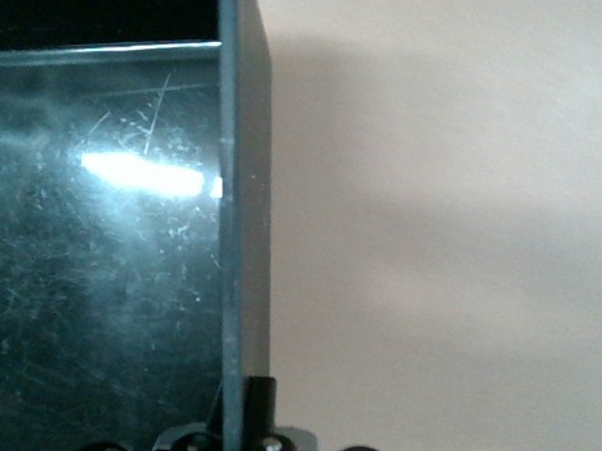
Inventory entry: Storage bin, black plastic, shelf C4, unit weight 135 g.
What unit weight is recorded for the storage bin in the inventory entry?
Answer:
135 g
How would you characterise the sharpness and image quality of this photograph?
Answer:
The image is somewhat soft and grainy, with limited fine detail.
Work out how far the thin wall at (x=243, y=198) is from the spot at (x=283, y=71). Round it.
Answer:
13 cm.
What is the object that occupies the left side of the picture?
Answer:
A dark, scratched box or tray
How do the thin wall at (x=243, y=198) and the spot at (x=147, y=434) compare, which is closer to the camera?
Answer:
The thin wall at (x=243, y=198).
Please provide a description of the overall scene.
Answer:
A dark container with a scuffed, glossy interior and a straight raised edge stands beside a plain, pale surface. A bright reflection appears inside the container, and soft shadows fall across the pale area. Parts of some black hardware are visible along the bottom of the view.
